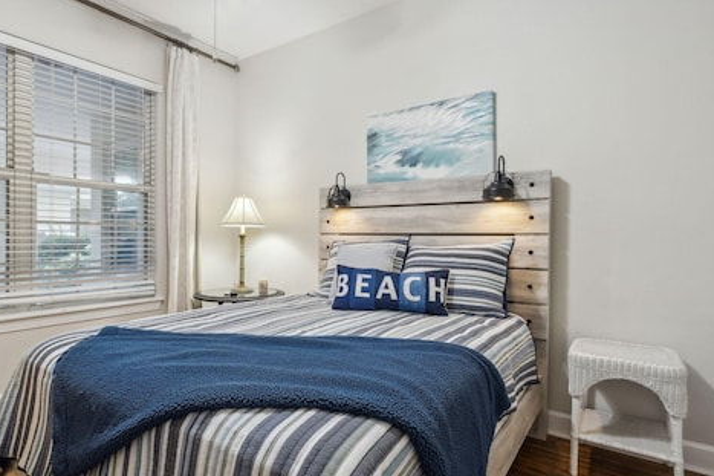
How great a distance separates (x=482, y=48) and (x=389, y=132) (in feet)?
2.49

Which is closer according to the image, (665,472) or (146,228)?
(665,472)

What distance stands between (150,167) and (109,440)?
109 inches

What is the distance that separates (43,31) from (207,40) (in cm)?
125

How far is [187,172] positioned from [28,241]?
1.21 meters

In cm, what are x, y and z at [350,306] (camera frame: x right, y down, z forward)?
(-4, 37, 231)

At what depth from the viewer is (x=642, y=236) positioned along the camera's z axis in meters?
2.27

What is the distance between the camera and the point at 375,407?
939 mm

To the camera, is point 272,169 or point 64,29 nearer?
point 64,29

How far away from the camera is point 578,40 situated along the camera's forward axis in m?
2.46

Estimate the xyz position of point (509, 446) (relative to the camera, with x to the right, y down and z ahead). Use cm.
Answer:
(61, 84, 176)

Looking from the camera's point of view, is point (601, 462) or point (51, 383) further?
point (601, 462)

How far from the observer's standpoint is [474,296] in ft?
7.45

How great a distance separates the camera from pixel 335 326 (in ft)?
6.09

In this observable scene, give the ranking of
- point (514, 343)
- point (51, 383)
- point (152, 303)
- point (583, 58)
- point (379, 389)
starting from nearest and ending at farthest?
point (379, 389), point (51, 383), point (514, 343), point (583, 58), point (152, 303)

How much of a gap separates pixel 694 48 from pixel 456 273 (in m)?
1.52

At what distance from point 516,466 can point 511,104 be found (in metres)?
1.96

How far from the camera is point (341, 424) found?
90 cm

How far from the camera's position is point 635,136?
2.30 meters

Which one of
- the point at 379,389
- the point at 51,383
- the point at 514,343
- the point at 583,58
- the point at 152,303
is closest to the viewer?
the point at 379,389

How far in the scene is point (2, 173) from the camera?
246 centimetres

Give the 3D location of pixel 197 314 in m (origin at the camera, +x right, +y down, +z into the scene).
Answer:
(-0.78, 0.37, 2.04)

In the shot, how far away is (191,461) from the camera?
885 millimetres
